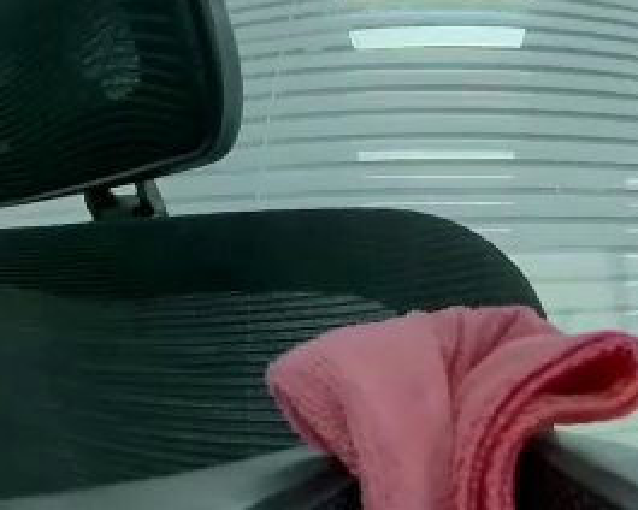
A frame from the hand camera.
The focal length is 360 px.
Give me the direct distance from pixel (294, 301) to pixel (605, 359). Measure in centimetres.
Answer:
12.6
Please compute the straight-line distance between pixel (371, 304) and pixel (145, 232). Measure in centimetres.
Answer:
13.4
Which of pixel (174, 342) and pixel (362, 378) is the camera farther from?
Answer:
pixel (174, 342)
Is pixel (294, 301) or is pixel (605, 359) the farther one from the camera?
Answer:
pixel (294, 301)
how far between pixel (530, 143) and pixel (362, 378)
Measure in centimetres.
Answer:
23.7
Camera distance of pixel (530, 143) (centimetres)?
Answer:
23.5
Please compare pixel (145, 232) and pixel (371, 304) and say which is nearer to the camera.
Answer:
pixel (371, 304)
